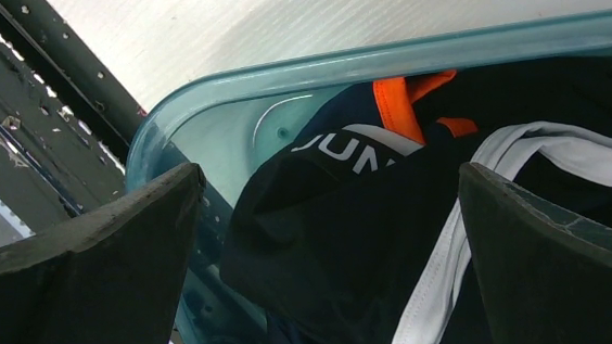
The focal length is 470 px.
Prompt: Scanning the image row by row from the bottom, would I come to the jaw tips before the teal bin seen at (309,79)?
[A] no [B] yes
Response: B

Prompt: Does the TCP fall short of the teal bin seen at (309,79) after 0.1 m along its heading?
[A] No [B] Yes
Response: A

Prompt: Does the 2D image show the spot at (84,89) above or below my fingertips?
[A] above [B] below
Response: A

